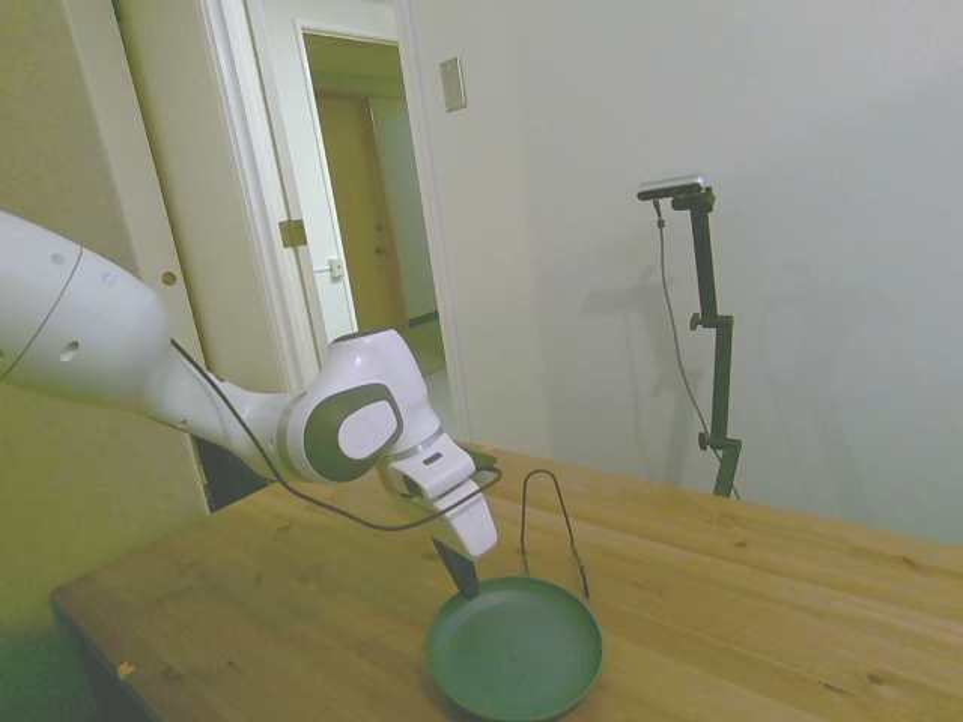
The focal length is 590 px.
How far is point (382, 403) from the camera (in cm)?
57.8
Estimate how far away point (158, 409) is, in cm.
53.0
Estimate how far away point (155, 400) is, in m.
0.517
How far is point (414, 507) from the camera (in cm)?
69.6
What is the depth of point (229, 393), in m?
0.594
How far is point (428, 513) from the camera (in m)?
0.661
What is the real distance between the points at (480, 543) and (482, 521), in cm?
2.3
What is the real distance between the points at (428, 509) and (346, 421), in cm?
17.3
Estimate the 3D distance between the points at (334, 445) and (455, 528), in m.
0.153
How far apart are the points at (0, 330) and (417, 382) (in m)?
0.355
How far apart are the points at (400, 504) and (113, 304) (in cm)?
42.7
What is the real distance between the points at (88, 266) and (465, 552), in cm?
42.0
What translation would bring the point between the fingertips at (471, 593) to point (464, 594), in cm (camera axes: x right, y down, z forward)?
-0.9, -0.2, -0.9
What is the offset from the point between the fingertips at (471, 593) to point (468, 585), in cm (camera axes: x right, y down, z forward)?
-0.3, -1.5, -1.6
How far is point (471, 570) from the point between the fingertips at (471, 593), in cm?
3.8
